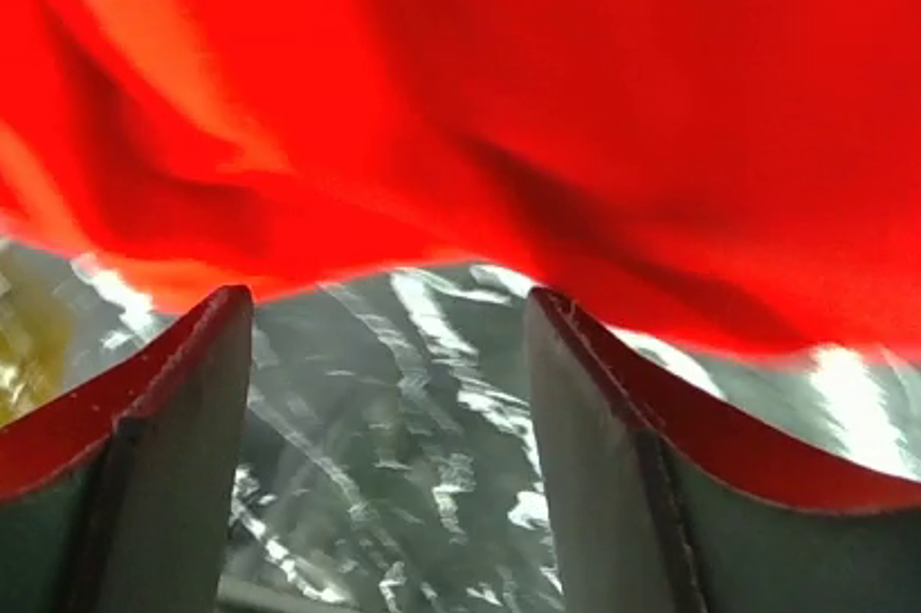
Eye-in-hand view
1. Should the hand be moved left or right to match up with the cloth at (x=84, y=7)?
left
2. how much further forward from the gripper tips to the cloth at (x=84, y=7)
5.3 cm
